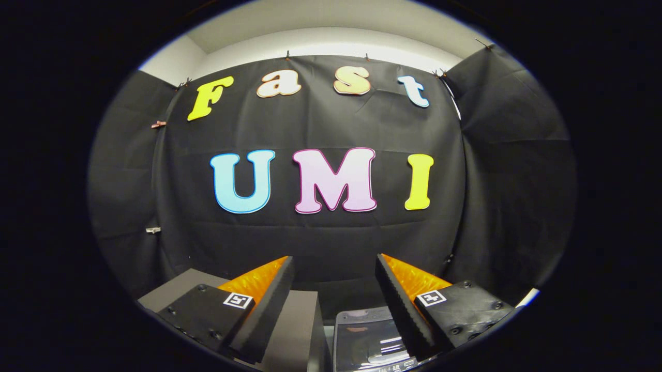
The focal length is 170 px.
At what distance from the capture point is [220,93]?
2.048 ft

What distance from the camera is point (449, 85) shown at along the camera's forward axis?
0.671m

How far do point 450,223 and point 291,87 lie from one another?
1165 mm

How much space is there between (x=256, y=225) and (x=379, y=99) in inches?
34.94

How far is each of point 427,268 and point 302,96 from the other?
1220mm

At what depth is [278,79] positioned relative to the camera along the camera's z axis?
0.657 m

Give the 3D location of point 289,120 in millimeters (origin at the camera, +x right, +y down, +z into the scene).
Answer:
(-208, -355, 669)

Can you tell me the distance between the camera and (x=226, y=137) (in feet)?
2.121

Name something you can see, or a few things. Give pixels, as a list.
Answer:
- grey box-like block [296,323]
- washing machine [367,338]

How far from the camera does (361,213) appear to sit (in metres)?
0.699

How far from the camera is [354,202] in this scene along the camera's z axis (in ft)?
2.284

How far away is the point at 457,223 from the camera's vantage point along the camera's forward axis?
28.93 inches

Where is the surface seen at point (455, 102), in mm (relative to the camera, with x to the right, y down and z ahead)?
(759, -627, 691)

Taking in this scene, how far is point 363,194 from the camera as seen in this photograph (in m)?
0.698

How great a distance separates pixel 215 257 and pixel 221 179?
1.605 ft
